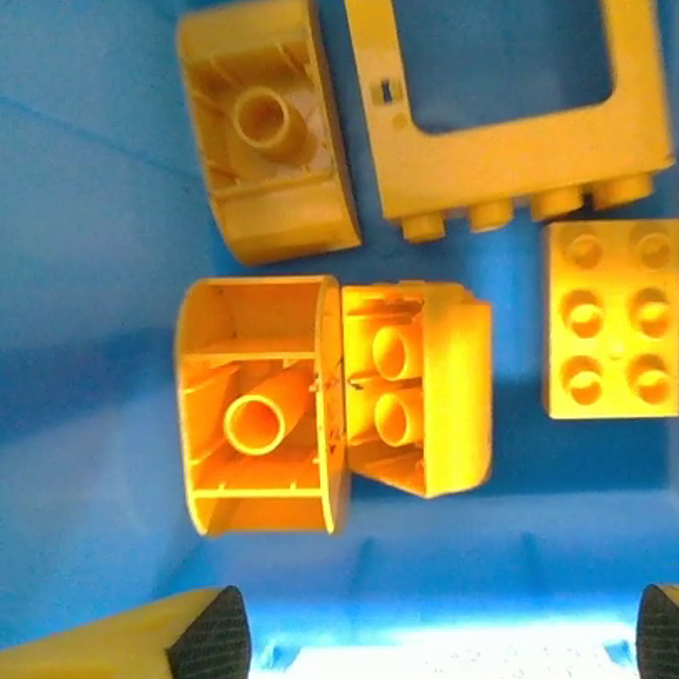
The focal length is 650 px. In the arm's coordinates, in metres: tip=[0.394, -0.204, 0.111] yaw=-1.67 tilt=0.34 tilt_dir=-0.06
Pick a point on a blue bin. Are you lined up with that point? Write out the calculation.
Blue bin: at (50, 227)
Going straight down, the gripper lands at: (442, 504)
Offset right in the picture ~ -0.068 m
Offset up in the picture ~ 0.060 m
Picture right, in the arm's axes = (cos(yaw), sin(yaw)) = (cos(-1.67), sin(-1.67)) = (-0.099, -0.995)
Picture up, in the arm's axes = (-sin(yaw), cos(yaw)) = (0.995, -0.099)
Move = offset right * picture right + offset up * picture up = -0.068 * (-0.099, -0.995) + 0.060 * (0.995, -0.099) = (0.066, 0.062) m
Goal = tip + move = (0.394, -0.204) + (0.066, 0.062) = (0.460, -0.142) m
Distance to move = sqrt(0.066**2 + 0.062**2) = 0.091 m
Lined up (within 0.02 m)? 0.091 >= 0.02, so no
